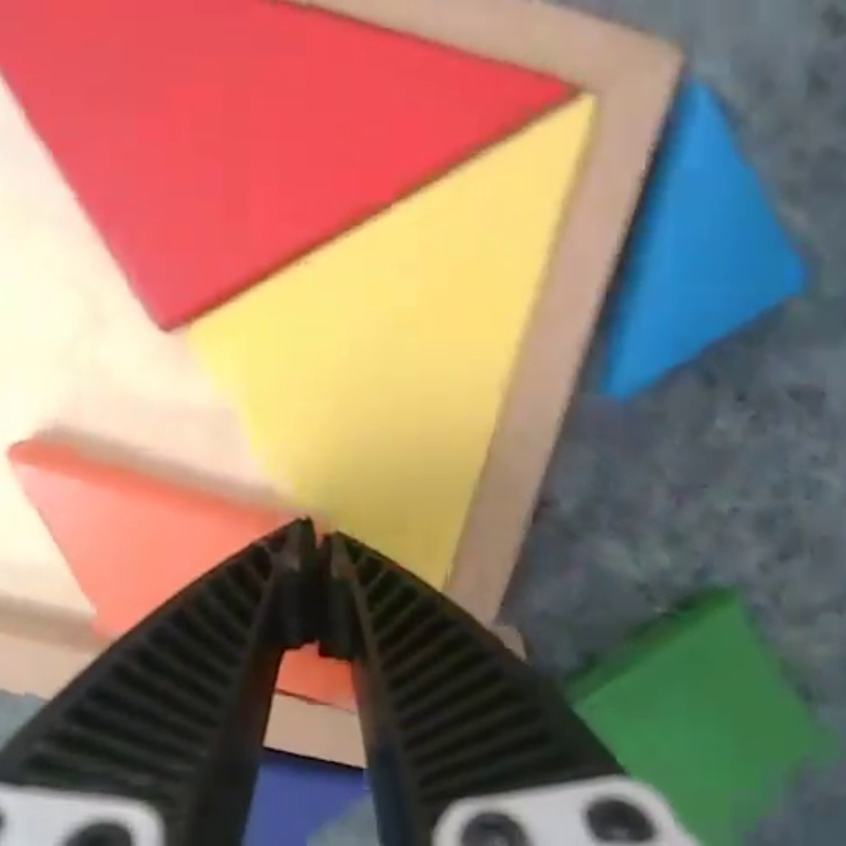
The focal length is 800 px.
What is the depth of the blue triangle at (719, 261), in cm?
11.5
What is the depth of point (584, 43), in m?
0.112
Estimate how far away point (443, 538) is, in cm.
12.3
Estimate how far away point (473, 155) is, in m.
0.114
